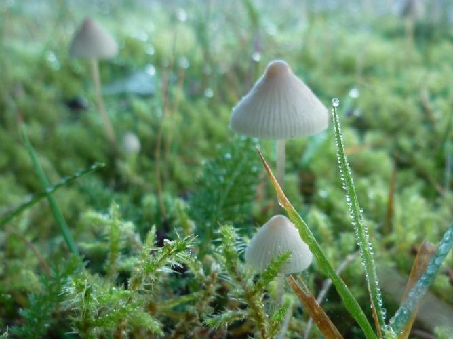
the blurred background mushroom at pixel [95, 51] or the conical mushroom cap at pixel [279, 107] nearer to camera The conical mushroom cap.
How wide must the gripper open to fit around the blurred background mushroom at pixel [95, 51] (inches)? 0.5 in.
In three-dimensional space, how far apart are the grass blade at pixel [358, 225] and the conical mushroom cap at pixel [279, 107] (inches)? 1.2 in.
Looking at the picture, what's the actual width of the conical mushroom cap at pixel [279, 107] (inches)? 0.6 in.
